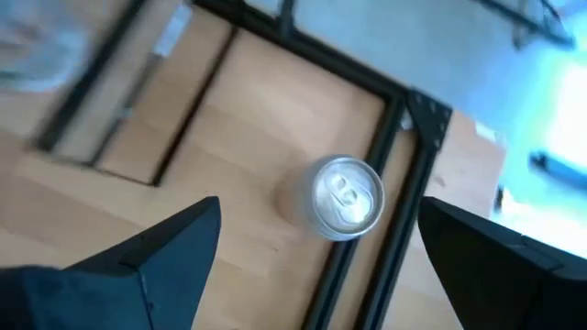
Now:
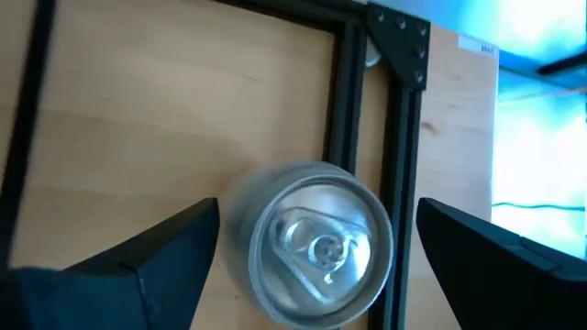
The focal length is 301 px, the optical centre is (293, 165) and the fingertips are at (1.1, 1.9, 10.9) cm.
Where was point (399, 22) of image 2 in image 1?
[431, 105]
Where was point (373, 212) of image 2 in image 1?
[377, 186]
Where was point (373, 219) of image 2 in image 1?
[376, 190]
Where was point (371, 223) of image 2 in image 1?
[374, 192]
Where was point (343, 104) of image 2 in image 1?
[379, 146]
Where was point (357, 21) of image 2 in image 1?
[401, 97]
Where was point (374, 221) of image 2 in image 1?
[376, 192]
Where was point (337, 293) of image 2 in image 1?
[349, 223]
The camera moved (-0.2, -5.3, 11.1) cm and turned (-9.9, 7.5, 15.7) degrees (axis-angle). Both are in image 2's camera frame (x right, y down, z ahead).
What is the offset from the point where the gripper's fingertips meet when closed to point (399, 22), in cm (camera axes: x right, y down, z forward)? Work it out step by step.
Same point in image 1: (431, 105)
Lens distortion: small
With the camera's turn undone = (431, 105) rotated by (9.9, -7.5, -15.7) degrees = (364, 22)
Parallax in x = 364 - 399 = -35 px
Pixels from centre = 364 - 293 = 71 px
Depth = (focal length * move right - pixels from centre * move ahead) / parallax = (301 * (-0.2) - 71 * 11.1) / (-35) = (-60.2 - 788.1) / (-35) = -848.3 / (-35) = 24.2 cm
Right of the camera ≈ 8.6 cm
Down from the camera ≈ -11.7 cm
From the fingertips = (right, down, depth) - fingertips = (8.6, -11.7, 24.2) - (1.1, 1.9, 10.9) = (7.5, -13.6, 13.3) cm
Would closing now pinch that exact spot? no
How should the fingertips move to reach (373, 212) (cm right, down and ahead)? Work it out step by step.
Same point in image 1: (377, 186)
Lens distortion: small
With the camera's turn undone = (377, 186) rotated by (9.9, -7.5, -15.7) degrees = (332, 117)
Parallax in y = 117 - 212 = -95 px
Pixels from centre = 117 - 165 = -48 px
Depth = (focal length * move down - pixels from centre * move ahead) / parallax = (301 * (-5.3) - (-48) * 11.1) / (-95) = (-1595.3 - (-532.8)) / (-95) = -1062.5 / (-95) = 11.2 cm
Right of the camera = (x - centre x) * depth / focal length = (373 - 293) * 11.2 / 301 = 3.0 cm
Down from the camera = (y - centre y) * depth / focal length = (212 - 165) * 11.2 / 301 = 1.7 cm
From the fingertips = (right, down, depth) - fingertips = (3.0, 1.7, 11.2) - (1.1, 1.9, 10.9) = (1.9, -0.2, 0.3) cm
Would closing now pinch that exact spot? yes
